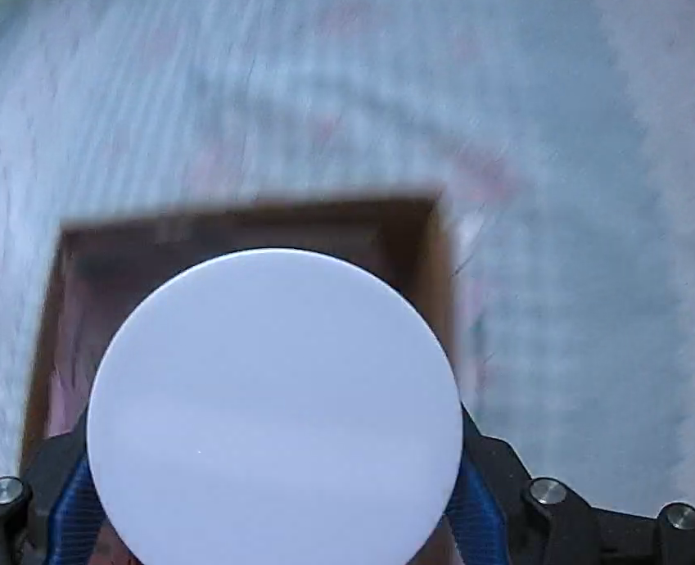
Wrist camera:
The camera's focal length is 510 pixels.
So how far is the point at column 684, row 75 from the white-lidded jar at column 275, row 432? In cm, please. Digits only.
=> 35.2
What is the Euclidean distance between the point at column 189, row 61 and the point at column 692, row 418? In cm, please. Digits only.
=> 41.4
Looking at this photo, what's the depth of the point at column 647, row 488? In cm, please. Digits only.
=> 21.2
